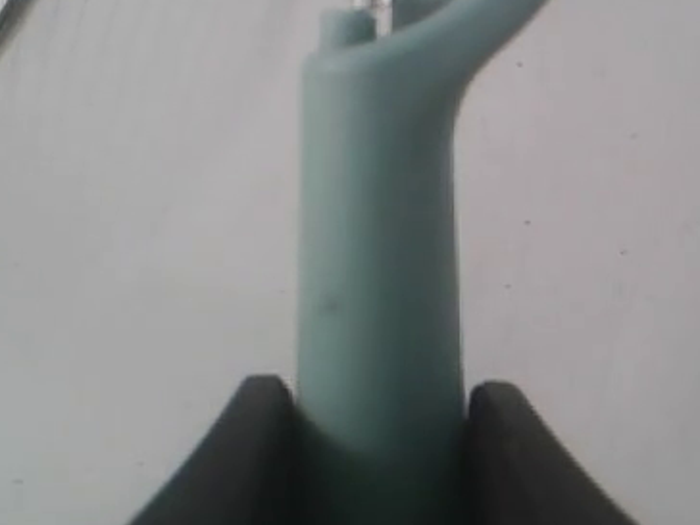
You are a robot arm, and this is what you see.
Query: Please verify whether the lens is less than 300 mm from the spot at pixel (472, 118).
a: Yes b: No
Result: a: Yes
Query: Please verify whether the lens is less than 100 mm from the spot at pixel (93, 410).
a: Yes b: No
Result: b: No
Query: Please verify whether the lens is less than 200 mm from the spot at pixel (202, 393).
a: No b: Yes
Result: a: No
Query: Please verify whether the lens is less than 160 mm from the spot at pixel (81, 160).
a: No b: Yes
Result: a: No
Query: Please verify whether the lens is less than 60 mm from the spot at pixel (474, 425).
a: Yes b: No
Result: b: No
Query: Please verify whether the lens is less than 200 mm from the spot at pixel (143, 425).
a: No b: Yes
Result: a: No
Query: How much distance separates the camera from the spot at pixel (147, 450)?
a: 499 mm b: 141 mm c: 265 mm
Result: c: 265 mm
